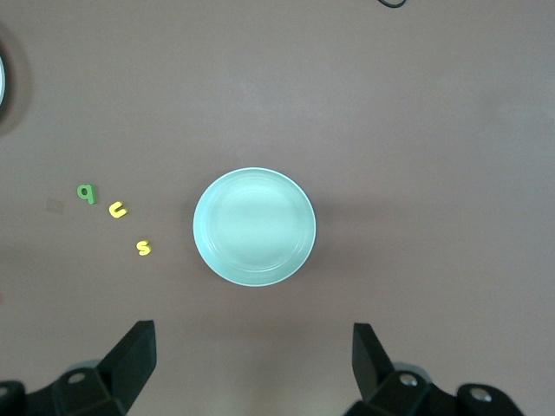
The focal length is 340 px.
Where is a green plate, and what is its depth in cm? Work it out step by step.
Pixel: (255, 226)
Opposite edges: (192, 227), (316, 227)
Size in the image = 316 - 192 = 124 px
Physical size ≈ 19.9 cm
Distance = focal length × physical size / size in the image = 340 × 19.9 / 124 = 54.6 cm
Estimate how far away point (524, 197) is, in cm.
56.0
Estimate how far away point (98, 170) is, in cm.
55.1
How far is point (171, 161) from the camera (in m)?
0.549
